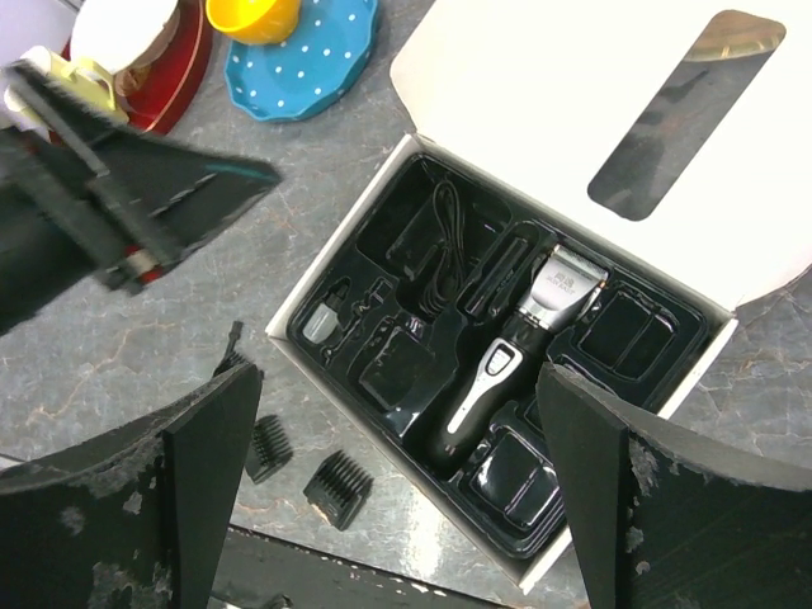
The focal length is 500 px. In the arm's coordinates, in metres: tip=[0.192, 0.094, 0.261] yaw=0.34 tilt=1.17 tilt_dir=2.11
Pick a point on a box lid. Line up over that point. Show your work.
Box lid: pixel (528, 88)
Where the gripper would land: (526, 408)
Error right in the image ≈ 0.020 m
Error up in the image ≈ 0.233 m
Image right, in the arm's axes = (cos(yaw), sin(yaw)) = (cos(0.34), sin(0.34)) = (0.943, 0.333)
Image up, in the arm's axes = (-sin(yaw), cos(yaw)) = (-0.333, 0.943)
Move = error right × image right + error up × image up = 0.020 × (0.943, 0.333) + 0.233 × (-0.333, 0.943) = (-0.059, 0.226) m
Goal = tip + move = (0.192, 0.094) + (-0.059, 0.226) = (0.133, 0.320) m
Length of the move = √((-0.059)² + 0.226²) = 0.234 m
Already lined up (within 0.02 m)? 0.234 ≥ 0.02, so no
